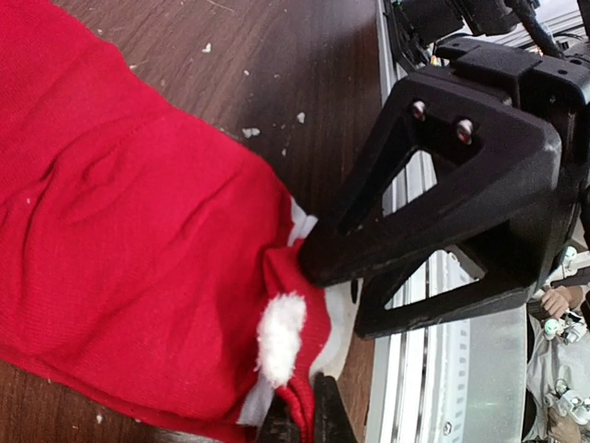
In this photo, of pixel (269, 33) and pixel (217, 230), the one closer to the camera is pixel (217, 230).
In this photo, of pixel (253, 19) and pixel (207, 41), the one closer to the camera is pixel (207, 41).
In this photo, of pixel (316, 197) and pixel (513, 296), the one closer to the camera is pixel (513, 296).
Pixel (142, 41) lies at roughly 3.5 in from the camera.
